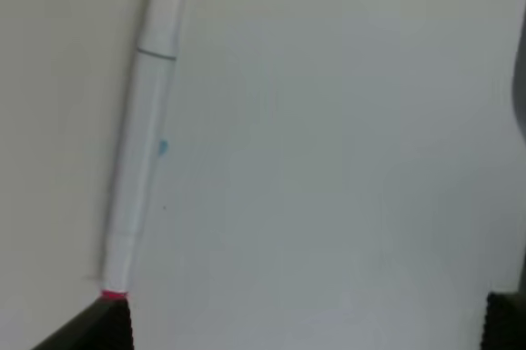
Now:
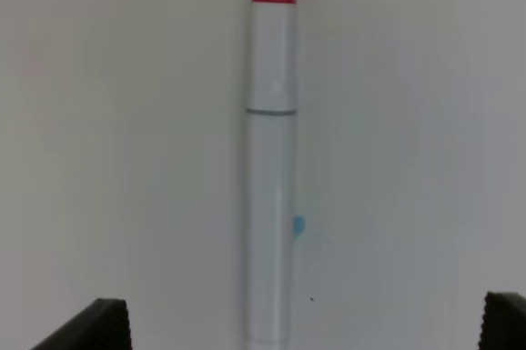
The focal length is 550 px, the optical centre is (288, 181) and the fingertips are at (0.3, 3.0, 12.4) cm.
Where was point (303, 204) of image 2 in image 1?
[169, 131]
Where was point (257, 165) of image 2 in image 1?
[139, 93]
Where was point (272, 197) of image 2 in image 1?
[147, 120]
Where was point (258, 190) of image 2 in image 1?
[137, 112]
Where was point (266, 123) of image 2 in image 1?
[152, 62]
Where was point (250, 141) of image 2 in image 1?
[136, 73]
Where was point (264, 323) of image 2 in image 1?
[125, 217]
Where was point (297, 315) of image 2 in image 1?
[151, 216]
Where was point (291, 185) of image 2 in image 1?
[163, 113]
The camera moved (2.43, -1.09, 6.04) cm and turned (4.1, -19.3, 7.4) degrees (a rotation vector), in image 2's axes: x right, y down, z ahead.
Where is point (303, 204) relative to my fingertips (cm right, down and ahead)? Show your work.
Match in image 1: (169, 131)
Lens distortion: small
Without the rotation = (169, 131) rotated by (-4.1, 19.3, -7.4) degrees = (353, 175)
Parallax in x = 353 - 303 = 50 px
Pixels from centre = 353 - 288 = 65 px
Depth = (focal length * move right - pixels from centre * move ahead) / parallax = (550 * 2.43 - 65 * 6.04) / 50 = (1336.5 - 392.6) / 50 = 943.9 / 50 = 18.9 cm
Right of the camera = (x - centre x) * depth / focal length = (303 - 288) * 18.9 / 550 = 0.5 cm
Down from the camera = (y - centre y) * depth / focal length = (204 - 181) * 18.9 / 550 = 0.8 cm
From the fingertips = (right, down, depth) - fingertips = (0.5, 0.8, 18.9) - (0.3, 3.0, 12.4) = (0.2, -2.2, 6.5) cm
If I closed now, would that point be between the fingertips? no
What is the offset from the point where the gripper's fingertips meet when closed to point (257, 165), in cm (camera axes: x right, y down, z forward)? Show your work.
Match in image 1: (139, 93)
Lens distortion: small
Without the rotation = (139, 93) rotated by (-4.1, 19.3, -7.4) degrees = (321, 143)
Parallax in x = 321 - 257 = 64 px
Pixels from centre = 321 - 288 = 33 px
Depth = (focal length * move right - pixels from centre * move ahead) / parallax = (550 * 2.43 - 33 * 6.04) / 64 = (1336.5 - 199.32) / 64 = 1137.18 / 64 = 17.8 cm
Right of the camera = (x - centre x) * depth / focal length = (257 - 288) * 17.8 / 550 = -1.0 cm
Down from the camera = (y - centre y) * depth / focal length = (165 - 181) * 17.8 / 550 = -0.5 cm
From the fingertips = (right, down, depth) - fingertips = (-1.0, -0.5, 17.8) - (0.3, 3.0, 12.4) = (-1.3, -3.5, 5.4) cm
If I closed now, would that point be between the fingertips? no
